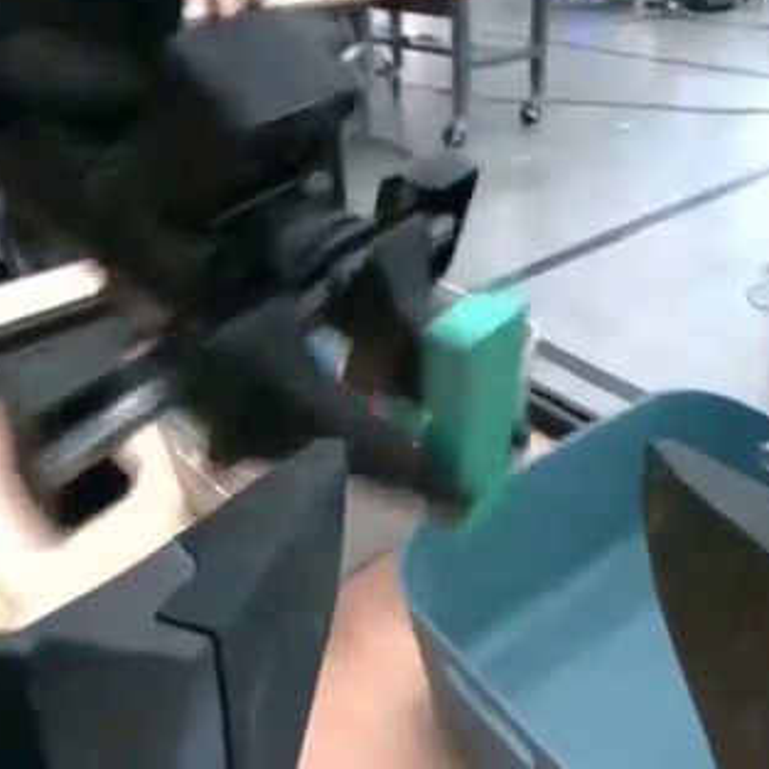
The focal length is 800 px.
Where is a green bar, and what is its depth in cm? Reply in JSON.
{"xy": [472, 386], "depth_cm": 20.0}
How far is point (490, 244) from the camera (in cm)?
289.7
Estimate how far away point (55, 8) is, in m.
0.228
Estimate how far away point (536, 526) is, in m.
0.366
